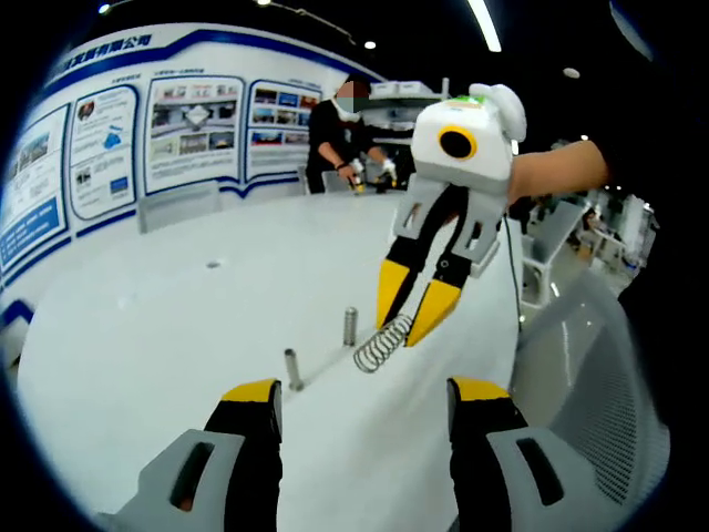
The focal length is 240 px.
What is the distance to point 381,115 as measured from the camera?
3.123 m

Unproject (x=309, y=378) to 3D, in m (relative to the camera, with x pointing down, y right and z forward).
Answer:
(0.124, -0.058, 0.248)

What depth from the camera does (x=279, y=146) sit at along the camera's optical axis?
213.1 cm

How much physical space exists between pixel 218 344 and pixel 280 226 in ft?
1.787

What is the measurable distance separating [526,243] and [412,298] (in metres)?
1.315

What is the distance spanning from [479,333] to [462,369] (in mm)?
92

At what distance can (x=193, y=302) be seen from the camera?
34.2cm

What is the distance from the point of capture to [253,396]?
3.26 inches

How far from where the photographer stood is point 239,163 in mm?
1867

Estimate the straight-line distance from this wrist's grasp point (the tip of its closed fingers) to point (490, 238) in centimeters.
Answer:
12.2

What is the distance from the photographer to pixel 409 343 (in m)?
0.143

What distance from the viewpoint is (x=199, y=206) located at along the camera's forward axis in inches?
33.55

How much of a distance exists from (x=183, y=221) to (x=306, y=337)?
91.5cm

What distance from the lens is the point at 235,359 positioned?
0.835 ft

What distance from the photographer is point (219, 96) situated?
137.3cm

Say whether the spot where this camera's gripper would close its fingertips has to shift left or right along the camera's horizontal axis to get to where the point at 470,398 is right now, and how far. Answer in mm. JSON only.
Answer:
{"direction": "right", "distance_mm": 40}

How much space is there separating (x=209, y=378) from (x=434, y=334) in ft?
1.036

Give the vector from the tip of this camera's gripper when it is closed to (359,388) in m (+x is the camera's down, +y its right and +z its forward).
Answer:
(0.074, -0.004, 0.127)

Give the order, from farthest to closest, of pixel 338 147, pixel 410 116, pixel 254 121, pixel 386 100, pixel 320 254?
pixel 410 116 > pixel 386 100 > pixel 254 121 > pixel 338 147 > pixel 320 254

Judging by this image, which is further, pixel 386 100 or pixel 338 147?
pixel 386 100

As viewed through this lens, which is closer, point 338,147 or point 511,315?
point 511,315

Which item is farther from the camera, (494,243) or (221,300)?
(221,300)

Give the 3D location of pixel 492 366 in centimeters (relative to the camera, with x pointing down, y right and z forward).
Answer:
(13.2, 18.4, 27.1)

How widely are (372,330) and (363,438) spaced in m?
0.166

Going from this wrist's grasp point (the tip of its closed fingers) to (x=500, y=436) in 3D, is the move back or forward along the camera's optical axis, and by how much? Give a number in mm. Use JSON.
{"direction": "back", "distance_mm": 65}

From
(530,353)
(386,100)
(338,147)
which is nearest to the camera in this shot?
(530,353)

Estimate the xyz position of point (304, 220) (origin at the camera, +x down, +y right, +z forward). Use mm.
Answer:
(-190, -206, 836)
